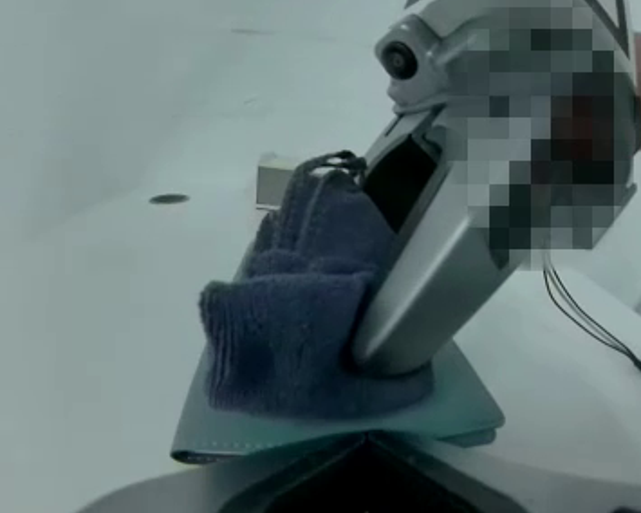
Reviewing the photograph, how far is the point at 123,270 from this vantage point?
0.751ft

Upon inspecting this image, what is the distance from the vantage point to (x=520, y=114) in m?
0.075

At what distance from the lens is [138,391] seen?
0.391ft

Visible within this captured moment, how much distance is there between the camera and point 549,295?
29.1cm

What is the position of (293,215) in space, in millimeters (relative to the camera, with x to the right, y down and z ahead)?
(-11, -17, 115)

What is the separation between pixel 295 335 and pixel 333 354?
0.017m

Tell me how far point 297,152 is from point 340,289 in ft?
1.677

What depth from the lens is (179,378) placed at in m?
0.131

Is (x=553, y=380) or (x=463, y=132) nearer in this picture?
(x=463, y=132)

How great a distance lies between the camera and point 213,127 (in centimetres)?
52.6

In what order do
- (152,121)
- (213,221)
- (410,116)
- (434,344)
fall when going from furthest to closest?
(152,121)
(213,221)
(410,116)
(434,344)

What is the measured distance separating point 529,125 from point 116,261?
318 mm

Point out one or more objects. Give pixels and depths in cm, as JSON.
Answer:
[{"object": "cloth", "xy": [300, 318], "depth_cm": 9.1}]

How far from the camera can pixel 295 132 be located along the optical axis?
0.539 metres

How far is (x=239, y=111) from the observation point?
0.519 meters

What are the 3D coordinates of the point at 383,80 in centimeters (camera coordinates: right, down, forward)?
(11.6, -36.1, 50.7)

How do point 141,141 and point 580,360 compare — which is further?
point 141,141

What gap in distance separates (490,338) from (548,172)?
176 millimetres
